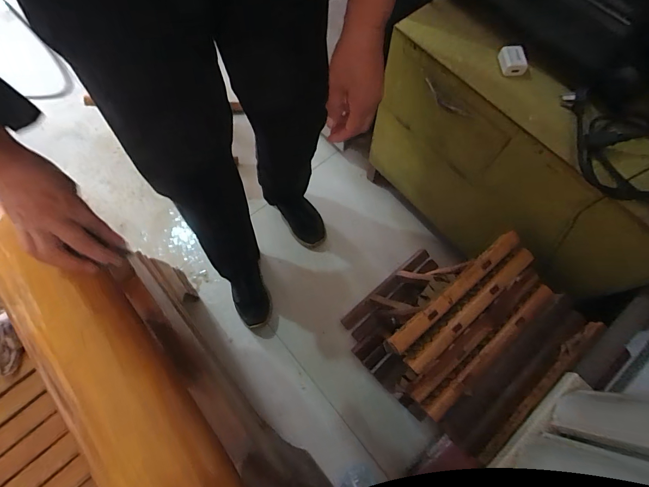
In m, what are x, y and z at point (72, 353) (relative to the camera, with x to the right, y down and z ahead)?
(-0.281, 0.123, 0.386)

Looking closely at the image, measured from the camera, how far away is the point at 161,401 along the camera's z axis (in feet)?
1.242

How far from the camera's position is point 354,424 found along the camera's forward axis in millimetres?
896

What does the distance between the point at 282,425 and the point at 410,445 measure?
1.080ft

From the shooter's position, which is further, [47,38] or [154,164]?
[154,164]

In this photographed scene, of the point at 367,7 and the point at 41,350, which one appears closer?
the point at 367,7

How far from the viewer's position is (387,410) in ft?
2.988

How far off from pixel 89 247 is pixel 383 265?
0.776 m

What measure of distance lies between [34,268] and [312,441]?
28.57 inches

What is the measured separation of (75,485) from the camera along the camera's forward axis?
56.3 centimetres

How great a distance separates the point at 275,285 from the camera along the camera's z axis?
103.5cm

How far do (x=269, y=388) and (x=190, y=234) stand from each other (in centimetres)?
51.8

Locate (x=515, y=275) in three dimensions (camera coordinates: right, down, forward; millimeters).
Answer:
(353, 60, 639)

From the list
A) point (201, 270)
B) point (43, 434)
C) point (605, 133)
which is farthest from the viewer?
point (201, 270)

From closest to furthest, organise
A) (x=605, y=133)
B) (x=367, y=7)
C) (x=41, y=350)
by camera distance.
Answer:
(x=367, y=7) → (x=41, y=350) → (x=605, y=133)

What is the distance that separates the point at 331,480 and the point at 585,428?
0.585 meters

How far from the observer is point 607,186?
520 millimetres

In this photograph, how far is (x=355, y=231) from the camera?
1.081 metres

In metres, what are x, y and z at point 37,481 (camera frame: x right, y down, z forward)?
(-0.469, 0.389, 0.566)

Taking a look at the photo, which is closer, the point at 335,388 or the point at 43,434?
the point at 43,434

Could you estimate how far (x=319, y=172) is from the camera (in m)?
1.121

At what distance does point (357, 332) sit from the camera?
96.3 cm

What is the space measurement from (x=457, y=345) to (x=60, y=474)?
69.0 cm
